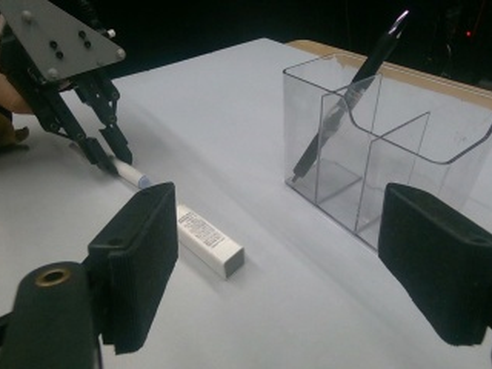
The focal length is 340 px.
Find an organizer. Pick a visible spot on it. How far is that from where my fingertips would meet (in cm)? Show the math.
Where the fingertips would meet: pixel (269, 203), depth ≈ 11.2 cm
Organizer: pixel (411, 136), depth ≈ 21.9 cm
Ahead = object depth - fingertip depth = 21.9 - 11.2 = 10.7 cm
Right of the fingertips ≈ 10.2 cm
Down from the fingertips ≈ -3.8 cm
Straight-line distance = sqrt(ahead^2 + right^2 + down^2) = sqrt(10.7^2 + 10.2^2 + (-3.8)^2) = 15.3 cm
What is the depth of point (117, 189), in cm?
30.9
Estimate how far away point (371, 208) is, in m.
0.218
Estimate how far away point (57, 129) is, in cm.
29.3
